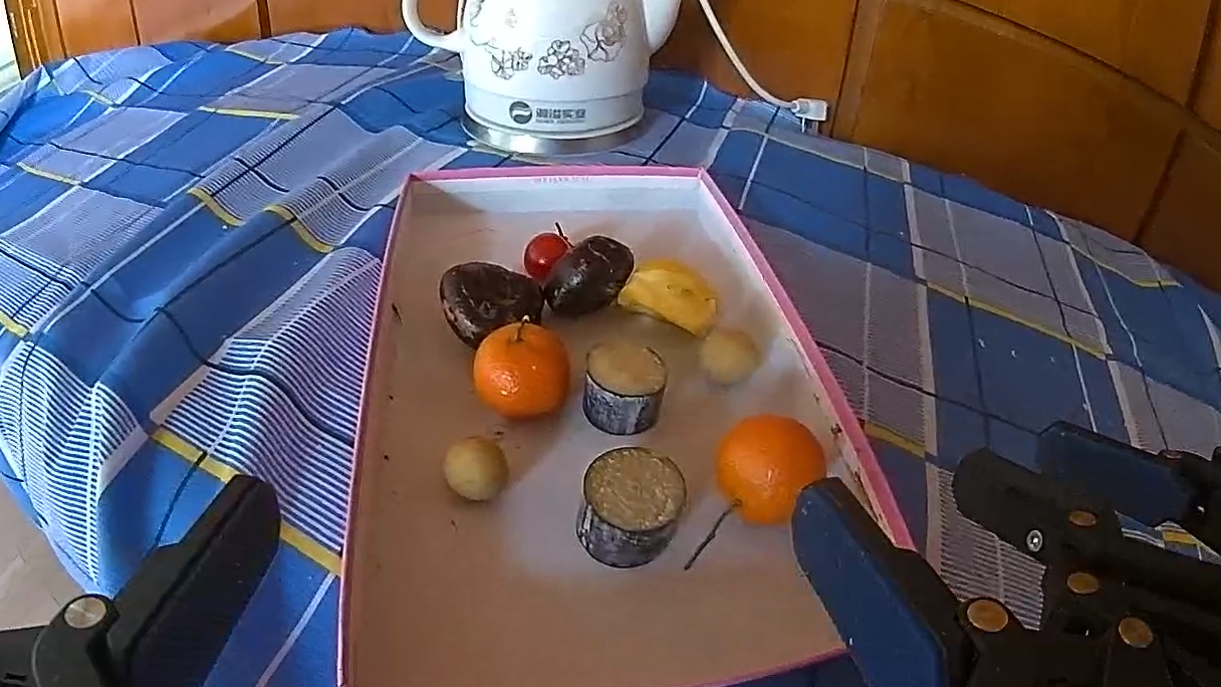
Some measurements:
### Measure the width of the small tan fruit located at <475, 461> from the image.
Approximately 2.3 cm

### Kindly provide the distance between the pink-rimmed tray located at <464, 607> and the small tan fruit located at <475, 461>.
Approximately 5.2 cm

